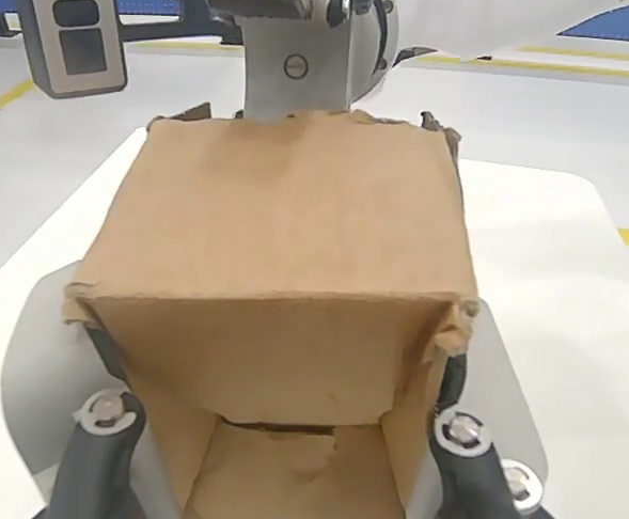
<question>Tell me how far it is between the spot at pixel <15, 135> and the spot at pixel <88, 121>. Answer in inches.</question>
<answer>11.7 inches</answer>
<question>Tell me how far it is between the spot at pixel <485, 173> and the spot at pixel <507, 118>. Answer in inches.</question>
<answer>73.0 inches</answer>
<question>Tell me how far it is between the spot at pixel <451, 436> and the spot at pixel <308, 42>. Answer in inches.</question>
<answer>5.5 inches</answer>
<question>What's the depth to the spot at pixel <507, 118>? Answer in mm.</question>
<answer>2315 millimeters</answer>
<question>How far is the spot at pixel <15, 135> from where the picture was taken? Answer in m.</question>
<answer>2.091 meters</answer>
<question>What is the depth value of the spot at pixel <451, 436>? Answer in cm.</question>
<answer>8.5 centimeters</answer>
